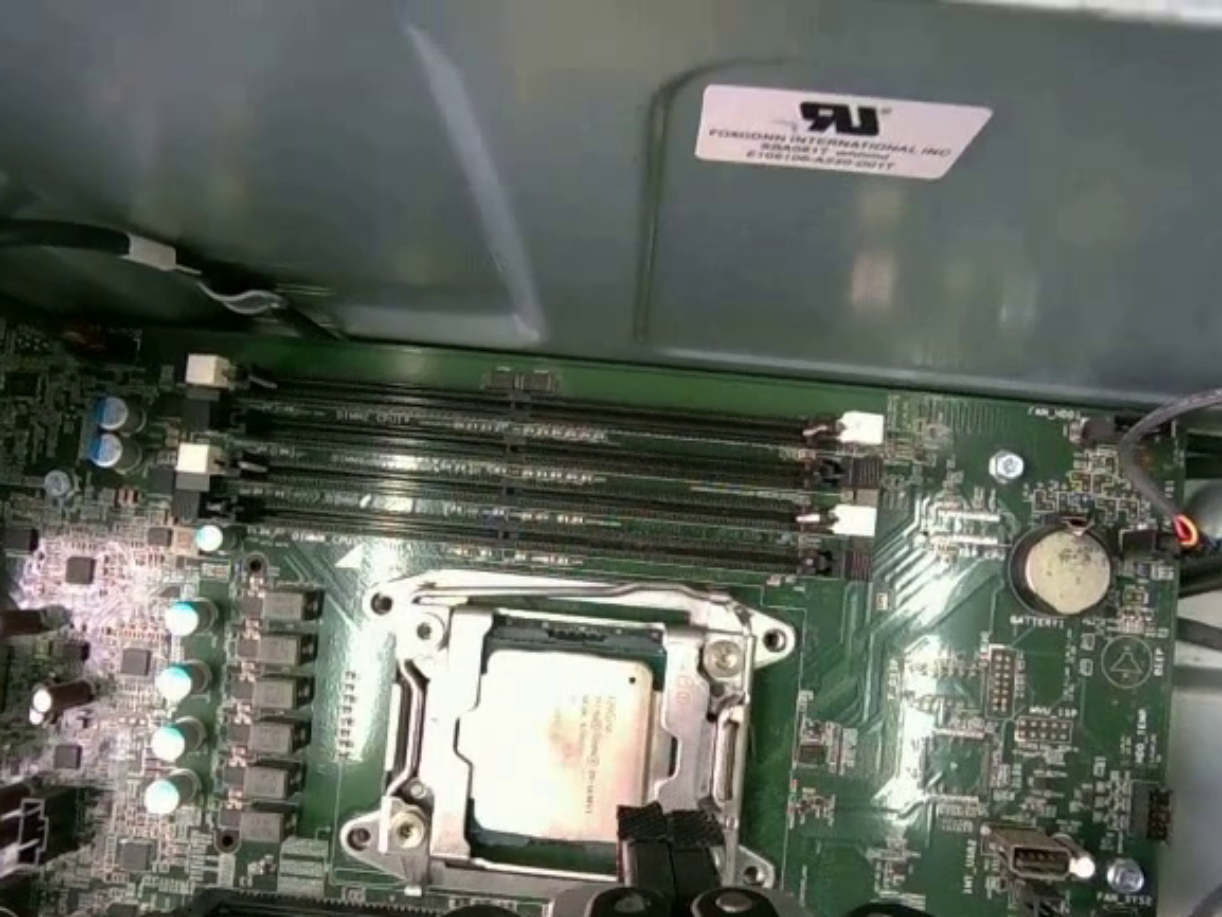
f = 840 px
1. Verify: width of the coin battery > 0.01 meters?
yes
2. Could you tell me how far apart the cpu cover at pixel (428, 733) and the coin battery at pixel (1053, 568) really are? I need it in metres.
0.150 meters
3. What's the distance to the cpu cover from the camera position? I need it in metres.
0.193 meters
